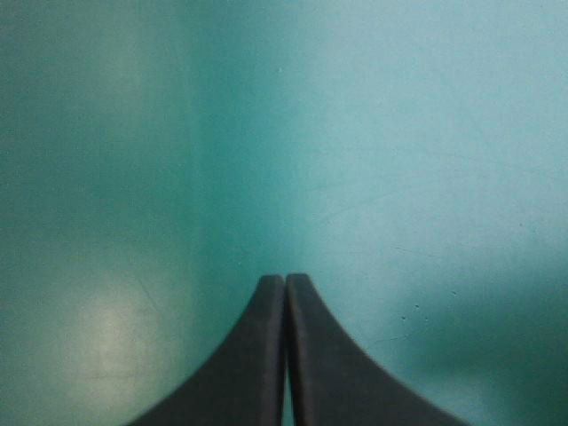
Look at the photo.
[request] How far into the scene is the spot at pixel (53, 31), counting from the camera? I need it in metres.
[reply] 0.379 metres
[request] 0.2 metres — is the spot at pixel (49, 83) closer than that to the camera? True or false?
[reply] false
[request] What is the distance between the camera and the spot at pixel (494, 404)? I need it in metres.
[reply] 0.312 metres
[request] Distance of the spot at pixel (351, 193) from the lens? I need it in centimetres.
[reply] 34.5 centimetres
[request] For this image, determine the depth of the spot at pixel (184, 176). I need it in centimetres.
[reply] 35.1 centimetres
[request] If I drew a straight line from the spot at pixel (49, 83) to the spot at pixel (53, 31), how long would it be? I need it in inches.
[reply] 1.9 inches
